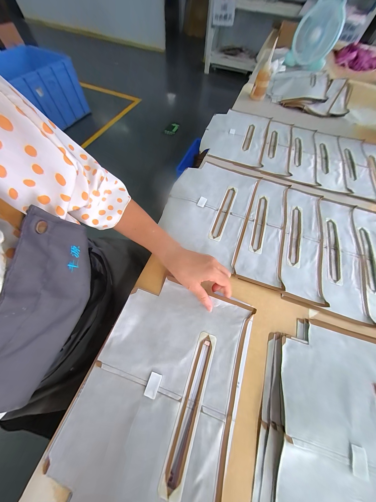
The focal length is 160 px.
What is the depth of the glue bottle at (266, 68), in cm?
69.8
